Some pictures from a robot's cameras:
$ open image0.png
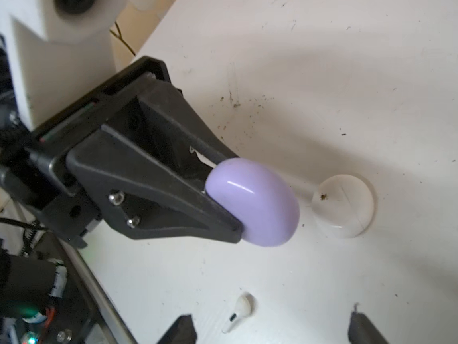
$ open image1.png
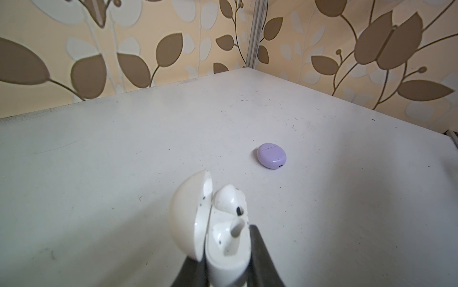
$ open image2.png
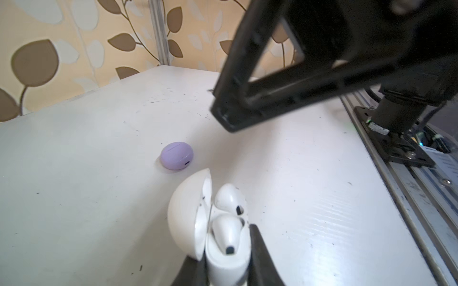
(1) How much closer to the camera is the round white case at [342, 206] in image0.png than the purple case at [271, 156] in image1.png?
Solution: 4.0 centimetres
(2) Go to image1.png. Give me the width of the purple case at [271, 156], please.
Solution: 4.9 centimetres
